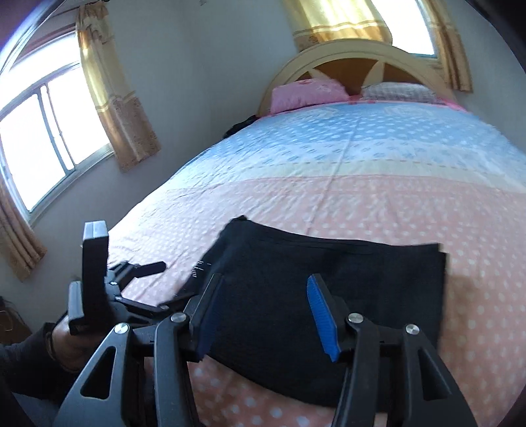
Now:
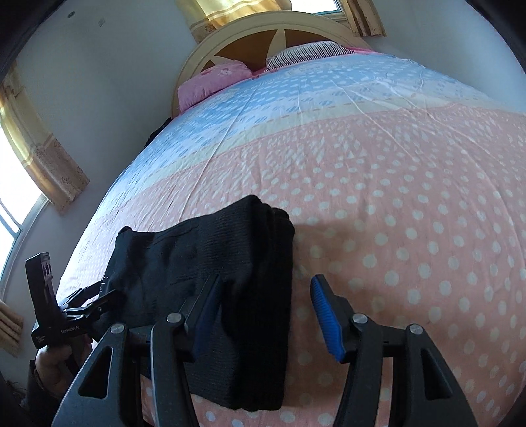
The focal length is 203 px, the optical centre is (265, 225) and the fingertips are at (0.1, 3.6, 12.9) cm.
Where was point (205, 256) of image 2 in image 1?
[394, 284]
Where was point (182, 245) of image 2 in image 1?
[358, 265]
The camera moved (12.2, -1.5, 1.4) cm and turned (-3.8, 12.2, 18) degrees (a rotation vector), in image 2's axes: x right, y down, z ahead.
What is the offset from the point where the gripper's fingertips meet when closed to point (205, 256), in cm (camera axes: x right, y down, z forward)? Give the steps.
Same point in image 1: (394, 284)
Lens distortion: too large to triangulate
Depth by eye ≈ 15.0 cm
Right of the camera ≈ -4.6 cm
Down from the camera ≈ 2.4 cm
Offset = (right, down, depth) - fingertips = (-4.6, 2.4, 15.0) - (0.1, 3.6, 12.9) = (-4.7, -1.2, 2.1) cm
Between the fingers? no
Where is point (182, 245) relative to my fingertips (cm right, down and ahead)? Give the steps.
Same point in image 1: (358, 265)
Lens distortion: too large to triangulate
Depth by eye ≈ 17.6 cm
Right of the camera ≈ -7.6 cm
Down from the camera ≈ 1.9 cm
Offset = (right, down, depth) - fingertips = (-7.6, 1.9, 17.6) - (0.1, 3.6, 12.9) = (-7.7, -1.7, 4.7) cm
Between the fingers? no
